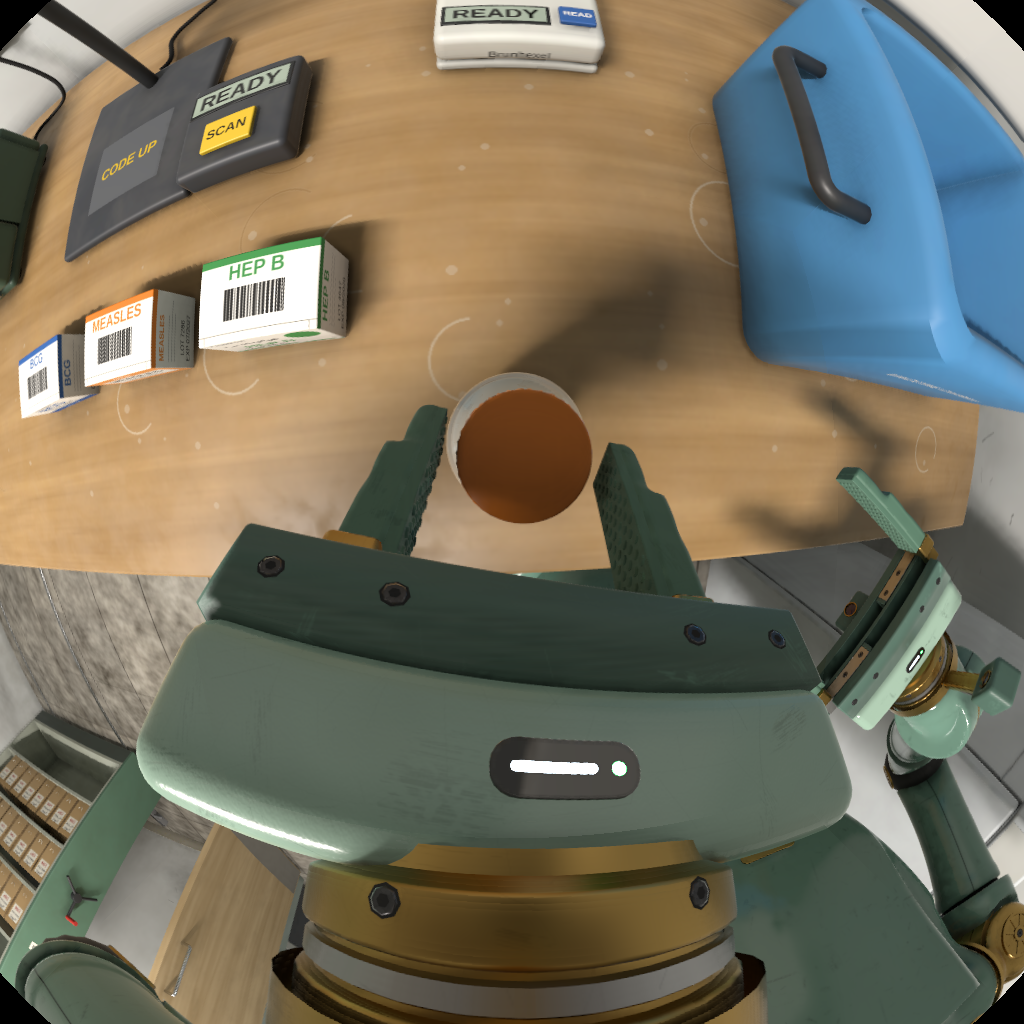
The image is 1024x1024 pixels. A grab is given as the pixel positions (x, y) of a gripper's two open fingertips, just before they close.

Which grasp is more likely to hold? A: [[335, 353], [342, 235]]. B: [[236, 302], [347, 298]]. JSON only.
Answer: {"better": "A", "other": "finger_hits_object"}

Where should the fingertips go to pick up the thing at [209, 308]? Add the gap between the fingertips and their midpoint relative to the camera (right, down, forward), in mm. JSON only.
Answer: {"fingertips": [[284, 362], [295, 239]], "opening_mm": 83, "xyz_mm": [-140, -134, 211]}

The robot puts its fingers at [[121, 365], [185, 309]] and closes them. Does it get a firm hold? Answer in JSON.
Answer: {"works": false, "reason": "finger_hits_object"}

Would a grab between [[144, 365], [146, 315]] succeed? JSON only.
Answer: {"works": false, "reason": "too_narrow"}

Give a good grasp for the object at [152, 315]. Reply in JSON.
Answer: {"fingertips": [[138, 289], [145, 395]]}

